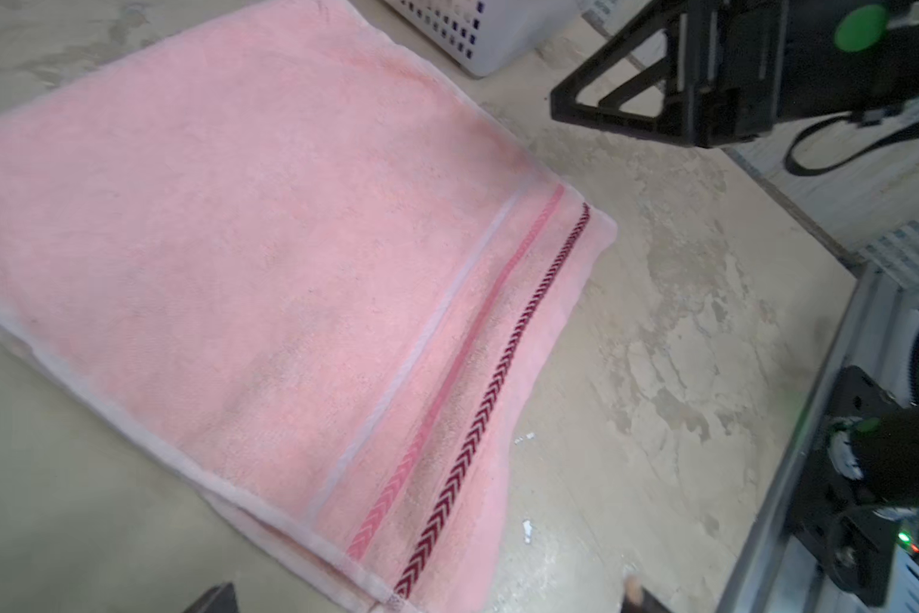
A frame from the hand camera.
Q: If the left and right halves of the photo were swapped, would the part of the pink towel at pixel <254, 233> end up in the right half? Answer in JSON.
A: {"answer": "yes"}
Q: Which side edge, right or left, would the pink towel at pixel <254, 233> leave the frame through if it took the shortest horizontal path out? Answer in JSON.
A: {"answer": "left"}
